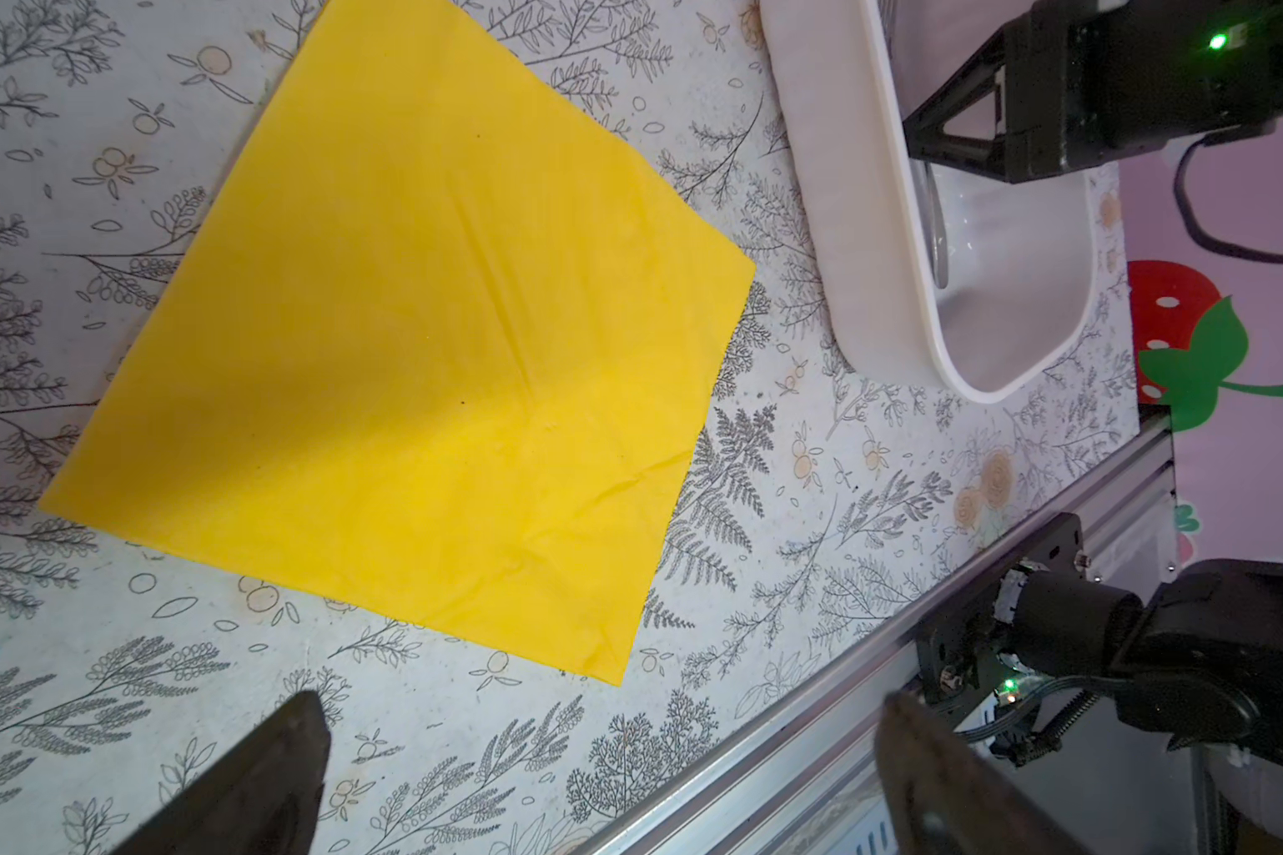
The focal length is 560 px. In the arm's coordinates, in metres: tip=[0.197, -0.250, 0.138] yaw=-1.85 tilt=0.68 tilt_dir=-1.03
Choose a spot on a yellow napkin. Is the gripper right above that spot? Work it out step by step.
Yellow napkin: at (397, 420)
Where the gripper would land: (432, 555)
Offset right in the picture: about -0.012 m
Offset up in the picture: about 0.046 m
Picture right, in the arm's axes = (cos(yaw), sin(yaw)) = (cos(-1.85), sin(-1.85)) = (-0.276, -0.961)
Picture up, in the arm's axes = (-sin(yaw), cos(yaw)) = (0.961, -0.276)
Move = offset right * picture right + offset up * picture up = -0.012 * (-0.276, -0.961) + 0.046 * (0.961, -0.276) = (0.048, -0.001) m
Goal = tip + move = (0.197, -0.250) + (0.048, -0.001) = (0.245, -0.251) m
Length of the move = sqrt(0.048^2 + (-0.001)^2) = 0.048 m
Lined up (within 0.02 m)? 0.048 >= 0.02, so no
